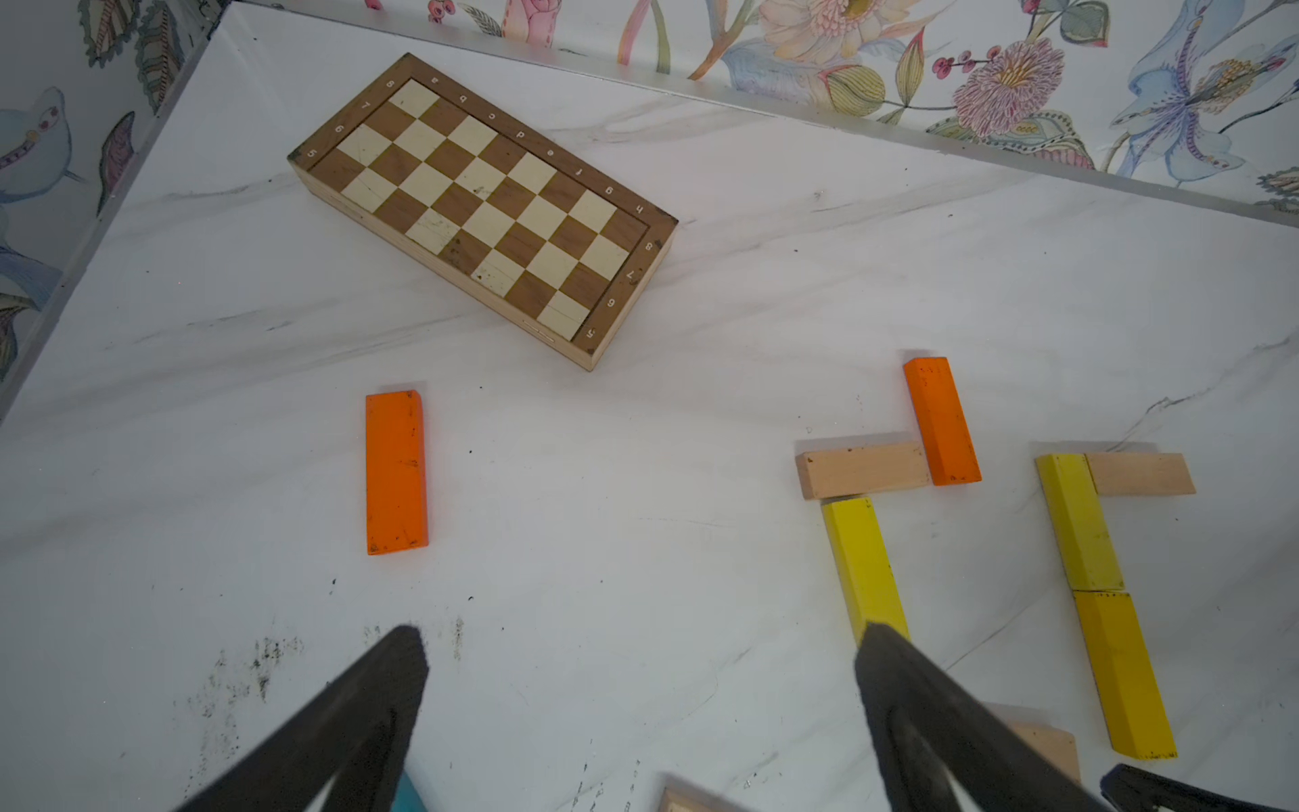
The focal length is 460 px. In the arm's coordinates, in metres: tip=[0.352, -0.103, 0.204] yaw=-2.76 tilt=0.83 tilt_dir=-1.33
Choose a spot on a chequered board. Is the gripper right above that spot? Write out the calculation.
Chequered board: pixel (486, 203)
Where the gripper would land: (596, 601)
Gap right in the image ≈ -0.084 m
Gap up in the image ≈ 0.239 m
Image right, in the arm's axes = (cos(yaw), sin(yaw)) = (cos(-2.76), sin(-2.76)) = (-0.928, -0.372)
Image up, in the arm's axes = (-sin(yaw), cos(yaw)) = (0.372, -0.928)
Move = gap right × image right + gap up × image up = -0.084 × (-0.928, -0.372) + 0.239 × (0.372, -0.928) = (0.167, -0.191) m
Target = tip + move = (0.352, -0.103) + (0.167, -0.191) = (0.519, -0.294) m
Distance to move = √(0.167² + (-0.191)²) = 0.254 m
Lined up (within 0.02 m)? 0.254 ≥ 0.02, so no
